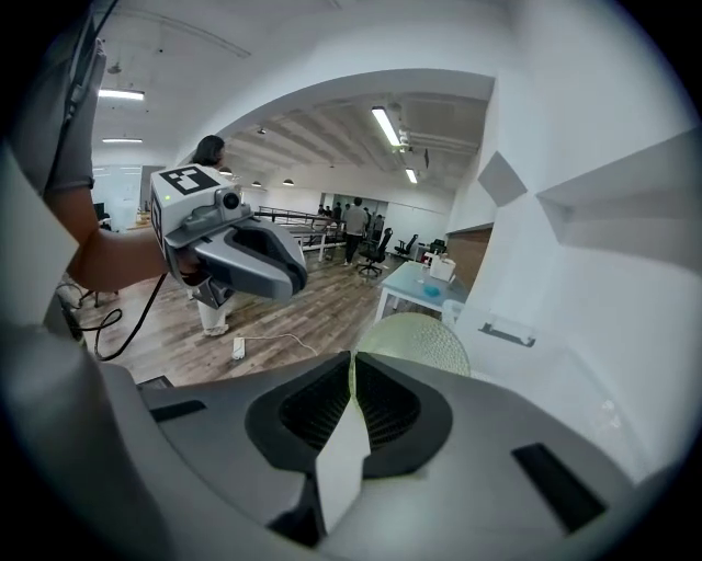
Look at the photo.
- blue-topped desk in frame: yes
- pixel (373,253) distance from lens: 3965 millimeters
